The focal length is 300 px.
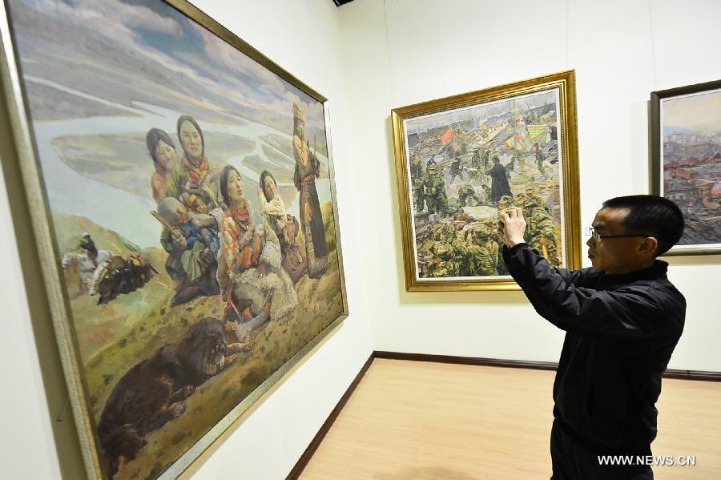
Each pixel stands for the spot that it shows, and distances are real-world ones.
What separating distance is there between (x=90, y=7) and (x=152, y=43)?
202 millimetres

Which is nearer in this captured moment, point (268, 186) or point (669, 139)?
point (268, 186)

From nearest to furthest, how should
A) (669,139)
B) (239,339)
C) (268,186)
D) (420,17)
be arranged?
(239,339), (268,186), (669,139), (420,17)

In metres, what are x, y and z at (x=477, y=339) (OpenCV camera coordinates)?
(1.17, 0.99, 2.95)

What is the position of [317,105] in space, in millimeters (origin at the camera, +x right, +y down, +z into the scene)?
(-337, -1057, 2318)

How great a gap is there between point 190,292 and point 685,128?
3.48m

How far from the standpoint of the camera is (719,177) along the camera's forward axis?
221cm

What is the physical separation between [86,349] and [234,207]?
0.78 meters

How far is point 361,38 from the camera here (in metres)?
2.91

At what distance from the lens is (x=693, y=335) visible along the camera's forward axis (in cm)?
242

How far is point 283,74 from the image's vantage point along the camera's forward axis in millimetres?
1877

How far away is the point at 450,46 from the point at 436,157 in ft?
3.24

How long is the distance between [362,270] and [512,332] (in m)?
1.58

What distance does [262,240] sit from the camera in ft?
5.37

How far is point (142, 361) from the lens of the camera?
104cm

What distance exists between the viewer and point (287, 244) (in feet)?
6.10

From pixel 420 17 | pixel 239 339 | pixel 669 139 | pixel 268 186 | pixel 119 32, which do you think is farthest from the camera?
pixel 420 17

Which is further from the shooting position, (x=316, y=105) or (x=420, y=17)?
(x=420, y=17)

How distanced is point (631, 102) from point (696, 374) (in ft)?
7.52

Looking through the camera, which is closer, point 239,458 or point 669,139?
point 239,458

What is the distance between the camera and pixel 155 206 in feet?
3.63

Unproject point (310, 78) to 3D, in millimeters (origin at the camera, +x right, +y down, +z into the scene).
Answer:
(-401, -1294, 2361)

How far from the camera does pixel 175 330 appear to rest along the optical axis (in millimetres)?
1151
